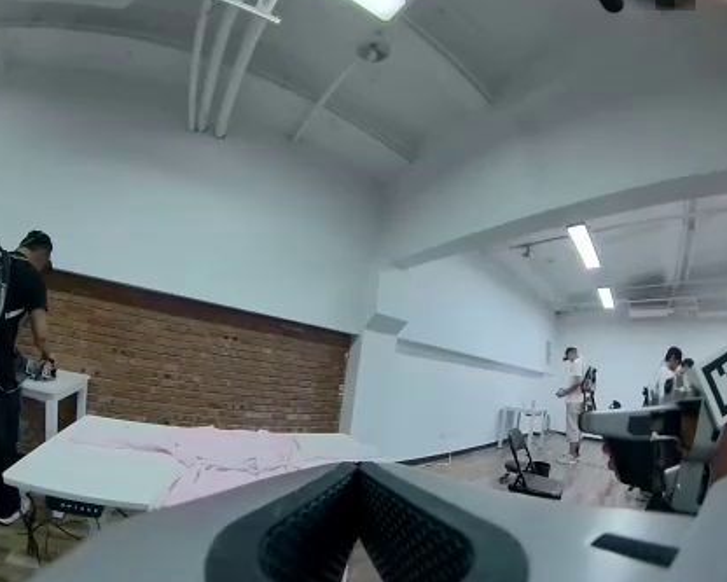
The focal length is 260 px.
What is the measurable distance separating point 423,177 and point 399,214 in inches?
16.16

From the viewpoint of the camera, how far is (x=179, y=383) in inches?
62.20

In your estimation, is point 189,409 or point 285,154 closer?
point 189,409

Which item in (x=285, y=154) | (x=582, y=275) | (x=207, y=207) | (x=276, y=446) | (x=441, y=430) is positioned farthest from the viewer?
(x=582, y=275)

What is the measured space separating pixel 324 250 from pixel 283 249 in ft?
1.222

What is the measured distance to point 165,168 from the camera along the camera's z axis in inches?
64.73

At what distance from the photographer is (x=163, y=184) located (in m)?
1.629

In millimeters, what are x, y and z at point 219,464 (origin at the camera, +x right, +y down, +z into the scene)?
(-423, 491, 599)

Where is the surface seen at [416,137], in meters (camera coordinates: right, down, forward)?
(0.523, -1.527, 2.482)

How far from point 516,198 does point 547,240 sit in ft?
7.194

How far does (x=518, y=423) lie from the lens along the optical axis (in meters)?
4.411

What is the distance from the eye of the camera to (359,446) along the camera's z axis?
1057mm

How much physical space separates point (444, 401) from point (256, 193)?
3197 mm

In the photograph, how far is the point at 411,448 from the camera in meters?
2.761

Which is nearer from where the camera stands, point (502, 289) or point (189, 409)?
point (189, 409)

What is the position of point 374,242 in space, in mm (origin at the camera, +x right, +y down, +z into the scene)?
(115, -500, 2704)

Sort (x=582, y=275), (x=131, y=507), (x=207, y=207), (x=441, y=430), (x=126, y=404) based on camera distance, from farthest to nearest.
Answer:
(x=582, y=275), (x=441, y=430), (x=207, y=207), (x=126, y=404), (x=131, y=507)

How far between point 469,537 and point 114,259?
7.100 ft

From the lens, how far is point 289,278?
211.4 centimetres

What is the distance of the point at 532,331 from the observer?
4.936m

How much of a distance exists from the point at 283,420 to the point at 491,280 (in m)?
3.695

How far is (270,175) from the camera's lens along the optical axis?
214.8 centimetres

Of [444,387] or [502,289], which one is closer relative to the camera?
[444,387]
